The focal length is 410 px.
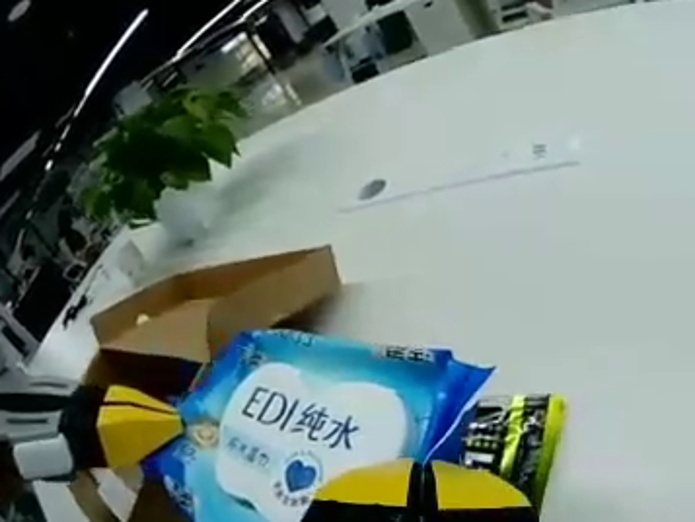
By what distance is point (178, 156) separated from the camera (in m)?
0.69

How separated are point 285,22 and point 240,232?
585.5cm

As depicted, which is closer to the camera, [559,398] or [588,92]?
[559,398]

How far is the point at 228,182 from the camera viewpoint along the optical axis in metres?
1.02

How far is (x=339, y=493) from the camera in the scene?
0.08 meters

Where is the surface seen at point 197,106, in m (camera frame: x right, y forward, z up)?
(-0.293, 0.710, 0.289)

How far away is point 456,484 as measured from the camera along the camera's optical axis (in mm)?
86

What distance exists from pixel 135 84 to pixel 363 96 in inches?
245.23

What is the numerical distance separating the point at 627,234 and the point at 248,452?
0.28 m

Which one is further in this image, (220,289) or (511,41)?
(511,41)

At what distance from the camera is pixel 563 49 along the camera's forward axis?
55.3 centimetres

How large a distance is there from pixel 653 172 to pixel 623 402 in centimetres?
21.1

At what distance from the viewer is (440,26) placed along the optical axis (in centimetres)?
266.2

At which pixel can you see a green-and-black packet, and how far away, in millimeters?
(512,435), 200 millimeters

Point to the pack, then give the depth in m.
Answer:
[302,421], 0.171 m

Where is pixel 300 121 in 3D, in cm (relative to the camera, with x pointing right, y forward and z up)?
(-13.5, 107.5, 37.6)

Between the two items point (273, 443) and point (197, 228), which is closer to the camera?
point (273, 443)

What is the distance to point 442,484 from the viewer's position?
0.284 feet

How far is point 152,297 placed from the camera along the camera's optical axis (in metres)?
0.52
